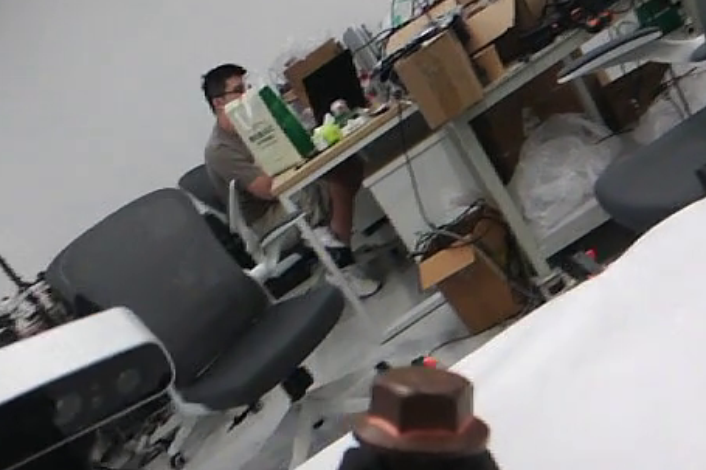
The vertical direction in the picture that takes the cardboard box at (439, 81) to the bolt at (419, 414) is down.
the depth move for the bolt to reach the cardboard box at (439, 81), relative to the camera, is farther
